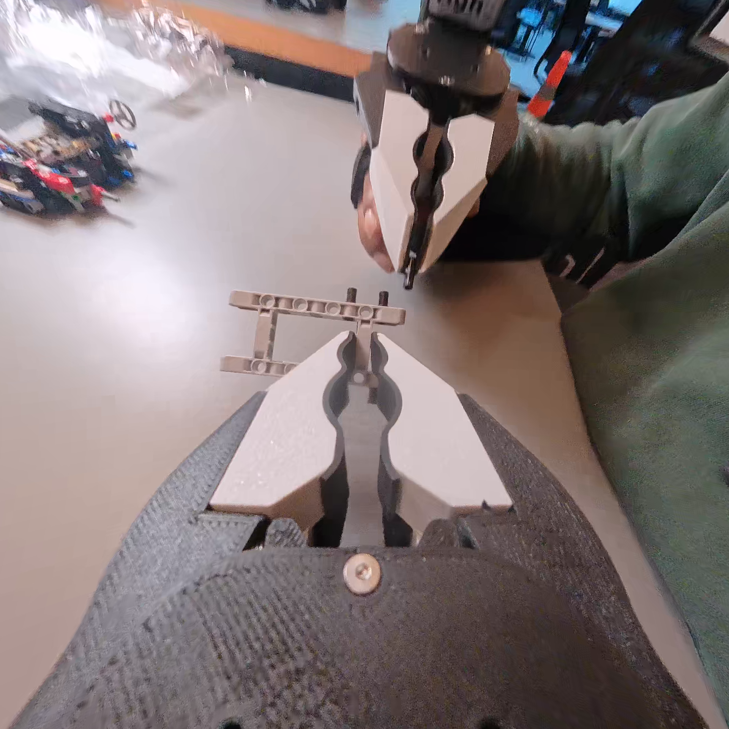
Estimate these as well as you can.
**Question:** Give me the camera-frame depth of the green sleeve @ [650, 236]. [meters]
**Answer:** ~0.31 meters

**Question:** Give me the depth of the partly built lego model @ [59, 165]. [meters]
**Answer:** ~0.25 meters

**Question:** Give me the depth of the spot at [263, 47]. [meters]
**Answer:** ~0.47 meters

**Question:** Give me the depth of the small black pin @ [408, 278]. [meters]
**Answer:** ~0.15 meters

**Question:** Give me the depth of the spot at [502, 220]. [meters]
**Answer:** ~0.34 meters

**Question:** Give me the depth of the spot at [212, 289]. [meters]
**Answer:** ~0.24 meters

